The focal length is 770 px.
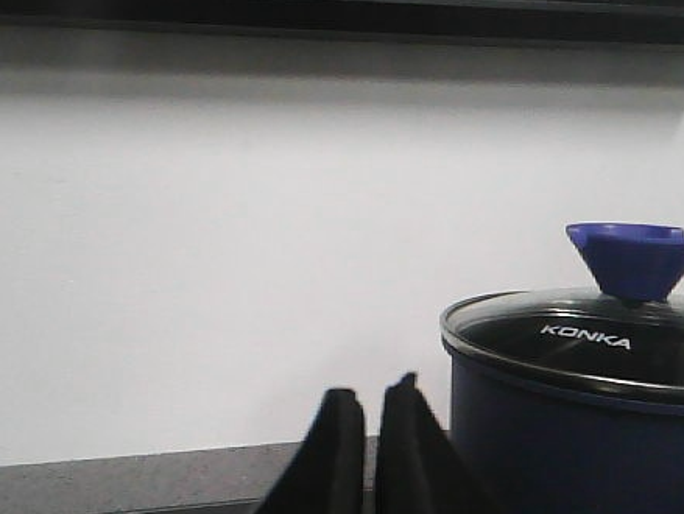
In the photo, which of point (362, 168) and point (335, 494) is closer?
point (335, 494)

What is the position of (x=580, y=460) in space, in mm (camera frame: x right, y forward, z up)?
(86, 278, -73)

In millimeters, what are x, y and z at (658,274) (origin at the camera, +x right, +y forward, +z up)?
(131, 315, -7)

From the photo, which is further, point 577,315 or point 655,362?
point 577,315

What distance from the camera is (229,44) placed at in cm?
53.7

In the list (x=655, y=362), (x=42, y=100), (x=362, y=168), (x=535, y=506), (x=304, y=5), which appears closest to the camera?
(x=655, y=362)

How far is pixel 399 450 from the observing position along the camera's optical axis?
0.094 metres

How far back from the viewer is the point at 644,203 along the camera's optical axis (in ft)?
2.018

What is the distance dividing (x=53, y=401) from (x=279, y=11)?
0.310 meters

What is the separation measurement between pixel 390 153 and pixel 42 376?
291 millimetres

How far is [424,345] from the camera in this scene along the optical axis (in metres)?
0.600

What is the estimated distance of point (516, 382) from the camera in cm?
28.8

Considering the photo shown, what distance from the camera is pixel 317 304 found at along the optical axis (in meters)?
0.579

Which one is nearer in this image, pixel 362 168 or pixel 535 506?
pixel 535 506

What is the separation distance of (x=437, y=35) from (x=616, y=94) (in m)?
0.182

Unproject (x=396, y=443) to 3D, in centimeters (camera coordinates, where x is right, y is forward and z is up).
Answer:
(0.7, 9.6, -2.3)

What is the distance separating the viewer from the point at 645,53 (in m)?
0.599

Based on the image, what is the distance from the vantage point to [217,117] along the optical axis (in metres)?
0.542

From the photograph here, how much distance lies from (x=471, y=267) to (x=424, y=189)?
0.073 meters

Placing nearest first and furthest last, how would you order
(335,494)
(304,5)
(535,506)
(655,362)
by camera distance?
1. (335,494)
2. (655,362)
3. (535,506)
4. (304,5)

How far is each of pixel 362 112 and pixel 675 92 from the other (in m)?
0.259

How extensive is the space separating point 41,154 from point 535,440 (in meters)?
0.385

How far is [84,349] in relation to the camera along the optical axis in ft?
1.807
